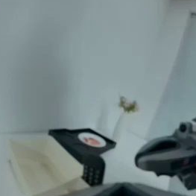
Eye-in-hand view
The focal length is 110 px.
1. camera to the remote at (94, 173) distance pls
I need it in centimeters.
16.4 centimeters
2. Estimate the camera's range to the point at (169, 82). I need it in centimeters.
97.4 centimeters
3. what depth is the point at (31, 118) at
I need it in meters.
0.488 meters
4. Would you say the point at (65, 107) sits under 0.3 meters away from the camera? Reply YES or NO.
NO
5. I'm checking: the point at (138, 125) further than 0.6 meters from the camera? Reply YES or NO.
YES
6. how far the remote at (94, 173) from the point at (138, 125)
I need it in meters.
0.995 meters
